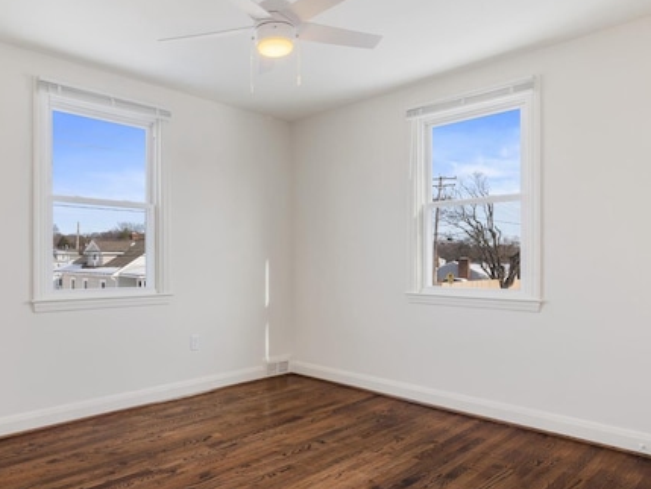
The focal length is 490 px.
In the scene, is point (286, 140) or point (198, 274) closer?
point (198, 274)

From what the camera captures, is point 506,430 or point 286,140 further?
point 286,140

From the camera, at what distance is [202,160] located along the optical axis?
441cm

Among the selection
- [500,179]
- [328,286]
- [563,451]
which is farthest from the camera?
[328,286]

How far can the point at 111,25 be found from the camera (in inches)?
117

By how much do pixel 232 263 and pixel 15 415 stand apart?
2236 mm

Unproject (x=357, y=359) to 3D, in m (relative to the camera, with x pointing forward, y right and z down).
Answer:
(4.65, 0.28, 1.09)

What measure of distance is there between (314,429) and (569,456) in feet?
5.19

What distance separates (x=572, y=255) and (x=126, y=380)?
11.2ft

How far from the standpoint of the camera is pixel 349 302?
4735mm

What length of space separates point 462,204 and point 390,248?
0.70 meters

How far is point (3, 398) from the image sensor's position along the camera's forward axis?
302cm

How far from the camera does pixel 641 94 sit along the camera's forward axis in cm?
331

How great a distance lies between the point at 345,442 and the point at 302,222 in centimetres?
252

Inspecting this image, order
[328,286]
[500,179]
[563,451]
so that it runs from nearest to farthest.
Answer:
1. [563,451]
2. [500,179]
3. [328,286]

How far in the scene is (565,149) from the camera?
358 centimetres

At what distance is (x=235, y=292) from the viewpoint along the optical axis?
15.3 ft

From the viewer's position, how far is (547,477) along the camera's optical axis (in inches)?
110

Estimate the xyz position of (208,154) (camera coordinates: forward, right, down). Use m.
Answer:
(4.47, -1.10, -0.83)

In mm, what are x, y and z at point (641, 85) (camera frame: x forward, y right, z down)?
(3317, 1898, -958)

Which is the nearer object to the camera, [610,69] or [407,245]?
[610,69]

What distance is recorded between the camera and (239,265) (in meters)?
4.70

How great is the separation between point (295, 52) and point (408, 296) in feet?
7.18
